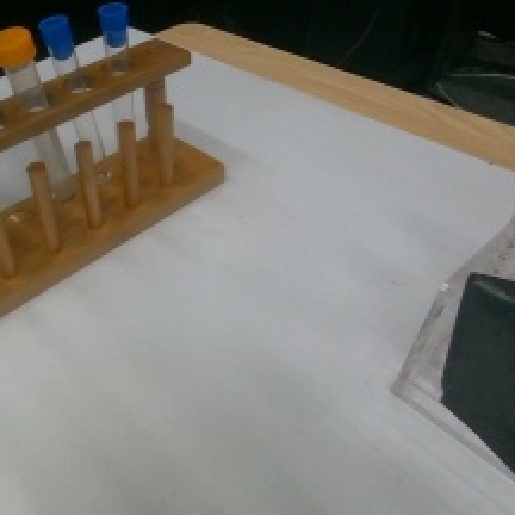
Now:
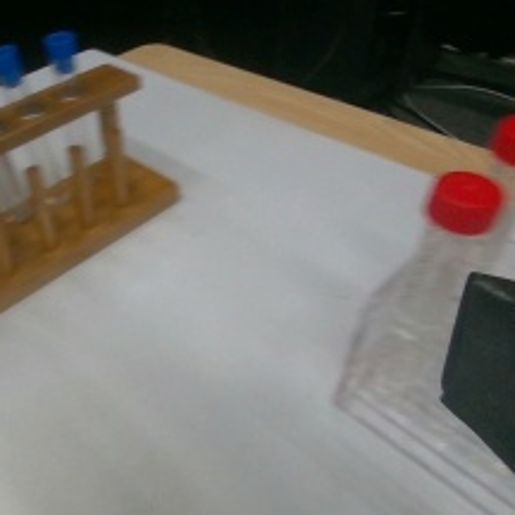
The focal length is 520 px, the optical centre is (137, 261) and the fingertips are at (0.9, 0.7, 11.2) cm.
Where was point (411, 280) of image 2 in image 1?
[493, 265]
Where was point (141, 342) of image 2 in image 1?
[189, 324]
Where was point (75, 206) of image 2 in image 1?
[119, 184]
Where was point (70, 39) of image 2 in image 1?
[123, 10]
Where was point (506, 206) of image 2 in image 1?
out of view
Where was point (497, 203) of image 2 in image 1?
out of view
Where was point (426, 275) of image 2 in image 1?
[510, 260]
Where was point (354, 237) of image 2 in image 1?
[407, 222]
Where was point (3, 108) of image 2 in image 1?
[52, 81]
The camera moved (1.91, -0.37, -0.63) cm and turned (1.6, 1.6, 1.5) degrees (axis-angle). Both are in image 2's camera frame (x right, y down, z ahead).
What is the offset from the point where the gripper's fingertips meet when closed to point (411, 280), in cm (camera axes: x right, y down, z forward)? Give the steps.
Same point in image 1: (493, 265)
Lens distortion: small
Corrected for the turn = (493, 265) rotated by (-1.6, -1.6, -1.5) degrees = (472, 270)
Disparity in x = 472 - 411 = 61 px
Pixels from centre = 472 - 137 = 335 px
Depth = (focal length × move right - pixels from centre × move ahead) / disparity = (520 × 1.91 - 335 × (-0.63)) / 61 = (993.2 - (-211.05)) / 61 = 1204.25 / 61 = 19.7 cm
Right of the camera = (x - centre x) × depth / focal length = (411 - 137) × 19.7 / 520 = 10.4 cm
Down from the camera = (y - centre y) × depth / focal length = (280 - 261) × 19.7 / 520 = 0.7 cm
From the fingertips = (right, down, depth) - fingertips = (10.4, 0.7, 19.7) - (0.9, 0.7, 11.2) = (9.5, 0.0, 8.5) cm
Would the fingertips close on that exact spot? no
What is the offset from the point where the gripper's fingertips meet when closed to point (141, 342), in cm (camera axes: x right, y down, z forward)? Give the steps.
Same point in image 1: (189, 324)
Lens distortion: small
Corrected for the turn = (189, 324) rotated by (-1.6, -1.6, -1.5) degrees = (176, 337)
Disparity in x = 176 - 141 = 35 px
Pixels from centre = 176 - 137 = 39 px
Depth = (focal length × move right - pixels from centre × move ahead) / disparity = (520 × 1.91 - 39 × (-0.63)) / 35 = (993.2 - (-24.57)) / 35 = 1017.77 / 35 = 29.1 cm
Right of the camera = (x - centre x) × depth / focal length = (141 - 137) × 29.1 / 520 = 0.2 cm
Down from the camera = (y - centre y) × depth / focal length = (342 - 261) × 29.1 / 520 = 4.5 cm
From the fingertips = (right, down, depth) - fingertips = (0.2, 4.5, 29.1) - (0.9, 0.7, 11.2) = (-0.7, 3.8, 17.9) cm
Would the fingertips close on that exact spot? no
